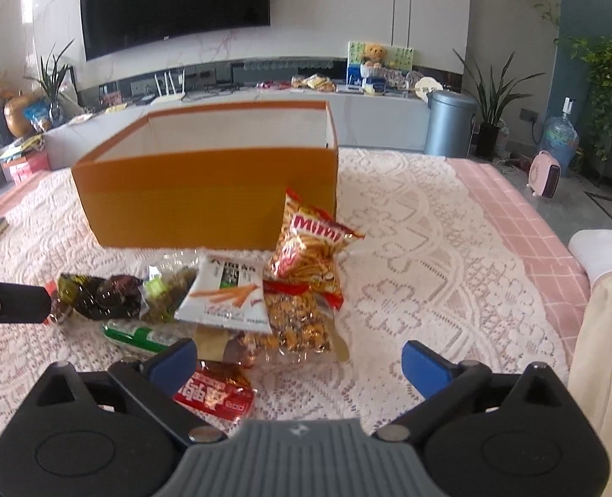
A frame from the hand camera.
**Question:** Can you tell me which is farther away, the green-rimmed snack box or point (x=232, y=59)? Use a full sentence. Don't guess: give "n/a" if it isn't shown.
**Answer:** n/a

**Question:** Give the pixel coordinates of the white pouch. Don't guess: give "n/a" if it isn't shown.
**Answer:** (x=224, y=295)

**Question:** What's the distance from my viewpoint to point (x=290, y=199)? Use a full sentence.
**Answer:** The camera is separated from point (x=290, y=199) by 29.1 centimeters.

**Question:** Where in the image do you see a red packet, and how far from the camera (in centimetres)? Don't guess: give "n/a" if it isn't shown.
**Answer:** (x=216, y=395), 20.2 centimeters

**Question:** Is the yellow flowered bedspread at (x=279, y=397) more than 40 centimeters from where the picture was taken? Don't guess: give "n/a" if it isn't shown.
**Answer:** n/a

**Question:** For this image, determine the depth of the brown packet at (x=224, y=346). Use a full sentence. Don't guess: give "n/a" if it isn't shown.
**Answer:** Along the camera's viewing axis, the brown packet at (x=224, y=346) is 21.7 centimeters out.

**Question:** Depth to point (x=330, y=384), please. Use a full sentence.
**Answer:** Measured from the camera, point (x=330, y=384) is 22.3 centimeters away.

